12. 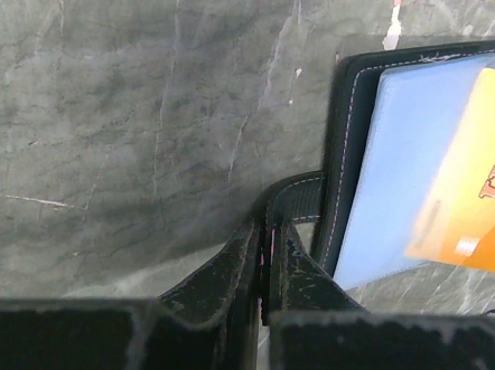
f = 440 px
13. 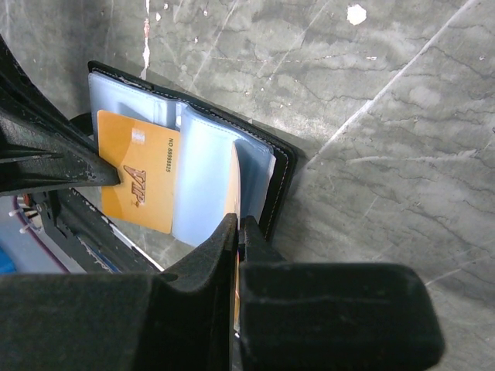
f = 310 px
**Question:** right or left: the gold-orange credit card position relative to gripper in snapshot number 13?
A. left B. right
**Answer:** A

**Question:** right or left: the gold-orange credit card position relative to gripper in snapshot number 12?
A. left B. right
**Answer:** B

